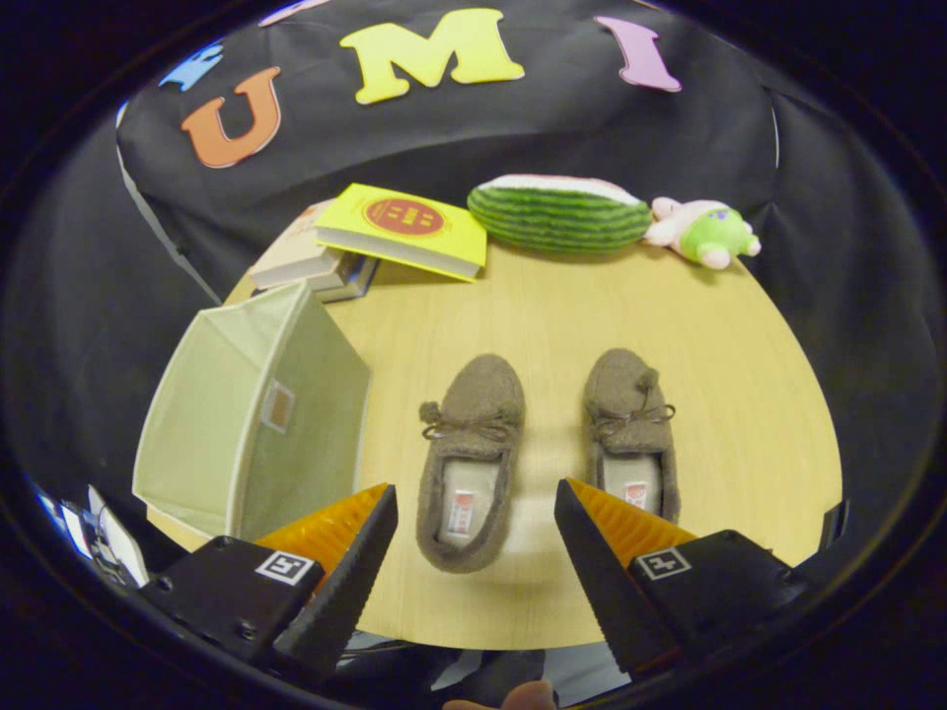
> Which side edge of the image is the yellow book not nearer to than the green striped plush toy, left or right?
right
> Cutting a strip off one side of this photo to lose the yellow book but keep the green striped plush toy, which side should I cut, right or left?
left
